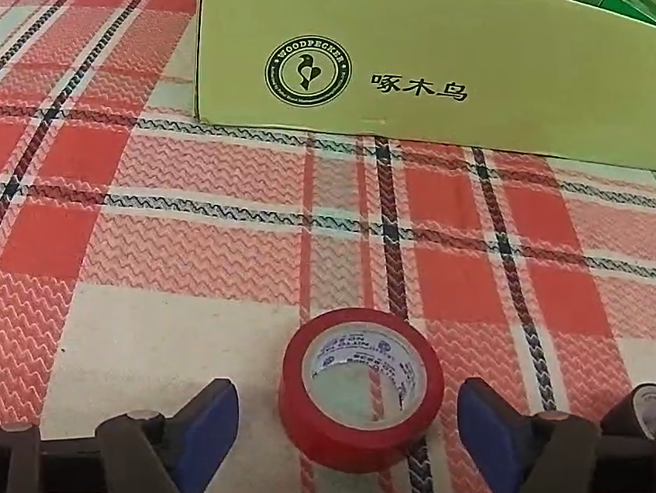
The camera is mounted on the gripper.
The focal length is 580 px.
Would making a life-size cutout of the red tape roll as large as the green cardboard box at column 307, row 40 really is require scaling it up?
A: no B: yes

B

Would making a life-size cutout of the red tape roll as large as the green cardboard box at column 307, row 40 really is require scaling it up?
A: yes B: no

A

